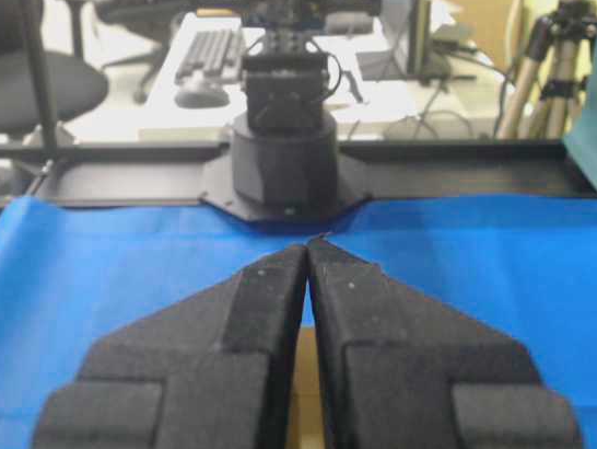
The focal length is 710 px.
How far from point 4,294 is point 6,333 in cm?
6.4

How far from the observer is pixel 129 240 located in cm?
74.5

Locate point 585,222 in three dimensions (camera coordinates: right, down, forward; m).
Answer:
(0.311, -0.002, 0.778)

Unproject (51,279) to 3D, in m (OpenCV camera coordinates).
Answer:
(-0.238, 0.053, 0.679)

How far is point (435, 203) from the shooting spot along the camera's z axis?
807mm

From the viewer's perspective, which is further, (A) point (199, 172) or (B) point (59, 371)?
(A) point (199, 172)

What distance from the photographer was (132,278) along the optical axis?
2.245ft

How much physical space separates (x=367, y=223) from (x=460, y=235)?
99 millimetres

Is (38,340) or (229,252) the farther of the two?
(229,252)

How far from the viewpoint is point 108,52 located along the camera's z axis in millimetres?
3503

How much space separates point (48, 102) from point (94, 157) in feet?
0.294

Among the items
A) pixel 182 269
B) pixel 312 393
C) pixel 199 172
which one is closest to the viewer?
pixel 312 393

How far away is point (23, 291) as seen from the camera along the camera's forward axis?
659mm

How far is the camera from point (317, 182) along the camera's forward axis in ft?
2.537

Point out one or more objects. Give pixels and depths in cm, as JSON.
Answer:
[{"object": "arm bases", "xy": [287, 145], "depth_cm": 73.6}]

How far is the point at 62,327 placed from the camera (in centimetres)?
61.4

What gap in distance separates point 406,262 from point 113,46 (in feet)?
10.214

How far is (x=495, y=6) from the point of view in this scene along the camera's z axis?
2280mm
